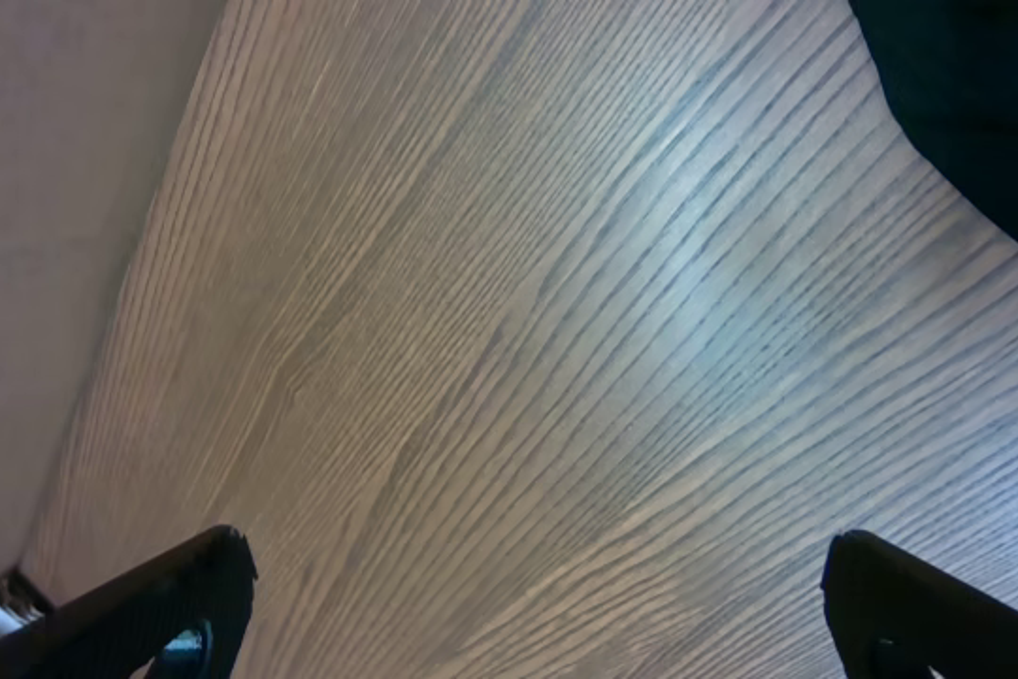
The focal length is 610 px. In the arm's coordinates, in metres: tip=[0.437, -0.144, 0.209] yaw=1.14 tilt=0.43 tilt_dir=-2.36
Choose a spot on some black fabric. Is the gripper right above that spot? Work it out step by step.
Black fabric: pixel (1015, 74)
Where the gripper would land: (720, 295)
Error right in the image ≈ 0.096 m
Error up in the image ≈ 0.090 m
Image right, in the arm's axes = (cos(yaw), sin(yaw)) = (cos(1.14), sin(1.14)) = (0.418, 0.909)
Image up, in the arm's axes = (-sin(yaw), cos(yaw)) = (-0.909, 0.418)
Move = error right × image right + error up × image up = 0.096 × (0.418, 0.909) + 0.090 × (-0.909, 0.418) = (-0.042, 0.125) m
Goal = tip + move = (0.437, -0.144) + (-0.042, 0.125) = (0.395, -0.019) m
Length of the move = √((-0.042)² + 0.125²) = 0.132 m
Lined up (within 0.02 m)? 0.132 ≥ 0.02, so no
